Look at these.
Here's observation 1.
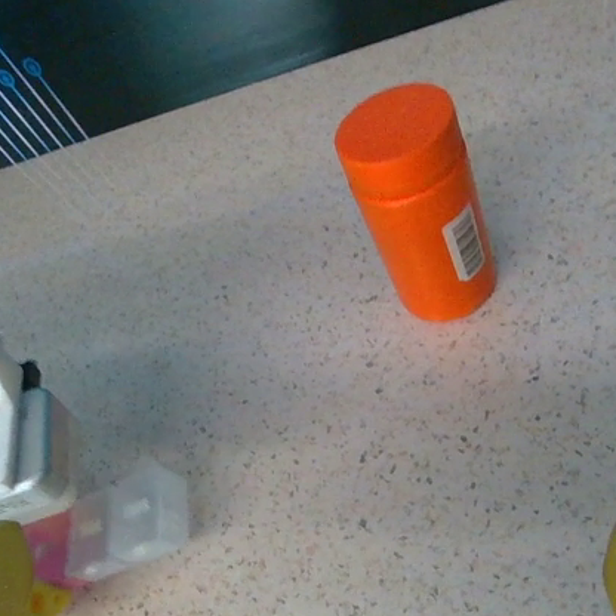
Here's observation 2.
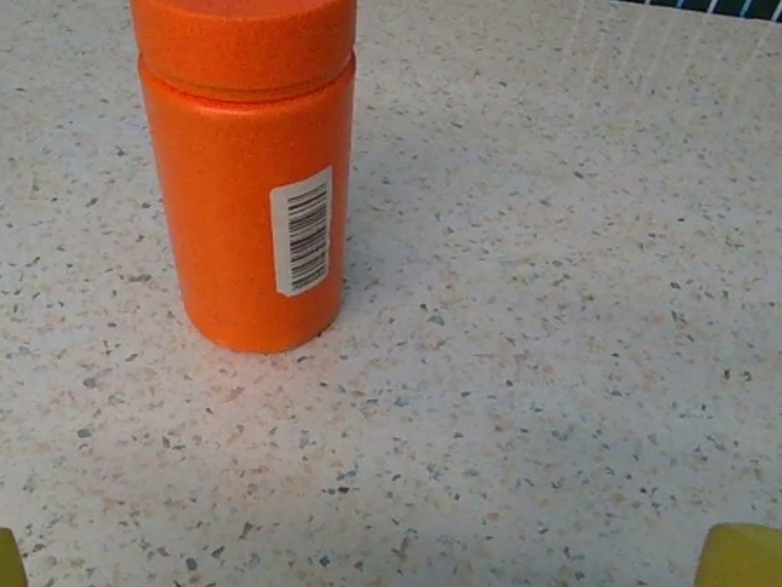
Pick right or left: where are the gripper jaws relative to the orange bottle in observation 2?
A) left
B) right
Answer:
B
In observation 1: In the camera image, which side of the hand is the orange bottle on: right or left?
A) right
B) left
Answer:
A
